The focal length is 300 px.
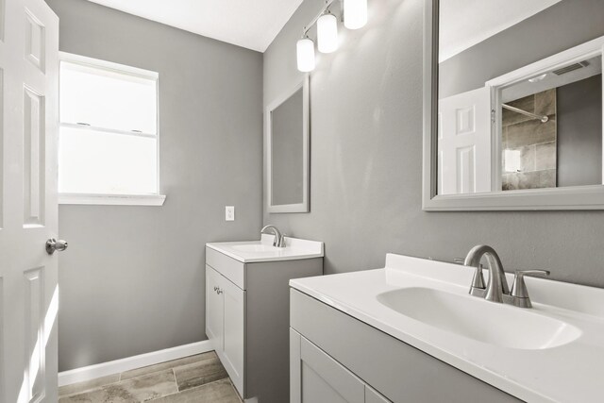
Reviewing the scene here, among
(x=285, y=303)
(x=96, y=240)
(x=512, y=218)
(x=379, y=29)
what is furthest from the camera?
(x=96, y=240)

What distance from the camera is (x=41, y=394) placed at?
1.20 metres

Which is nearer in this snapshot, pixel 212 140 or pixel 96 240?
pixel 96 240

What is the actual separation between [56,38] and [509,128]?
1.86 metres

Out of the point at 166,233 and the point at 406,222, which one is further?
the point at 166,233

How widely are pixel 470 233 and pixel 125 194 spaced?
6.56ft

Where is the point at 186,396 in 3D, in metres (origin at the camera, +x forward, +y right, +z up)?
(1.72, -0.67, -1.14)

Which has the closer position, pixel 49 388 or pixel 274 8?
pixel 49 388

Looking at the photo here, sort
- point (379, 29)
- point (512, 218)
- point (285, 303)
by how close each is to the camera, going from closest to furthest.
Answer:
point (512, 218) → point (379, 29) → point (285, 303)

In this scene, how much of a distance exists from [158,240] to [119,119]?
913 mm

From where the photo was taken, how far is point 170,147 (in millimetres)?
2174

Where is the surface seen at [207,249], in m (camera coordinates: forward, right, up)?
(2.26, -0.72, -0.37)

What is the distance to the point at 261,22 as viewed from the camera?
2.14m

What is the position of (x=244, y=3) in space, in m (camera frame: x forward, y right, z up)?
(1.95, -0.38, 1.30)

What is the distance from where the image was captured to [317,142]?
69.4 inches

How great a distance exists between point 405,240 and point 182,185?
168 cm

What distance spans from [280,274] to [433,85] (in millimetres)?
1112

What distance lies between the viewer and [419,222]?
3.68 ft

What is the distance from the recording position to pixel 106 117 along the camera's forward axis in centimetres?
210

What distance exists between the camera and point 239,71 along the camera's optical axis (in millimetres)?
2449

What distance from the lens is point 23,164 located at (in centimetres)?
111

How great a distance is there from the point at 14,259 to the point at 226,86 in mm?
1811

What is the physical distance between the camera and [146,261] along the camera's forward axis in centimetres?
210
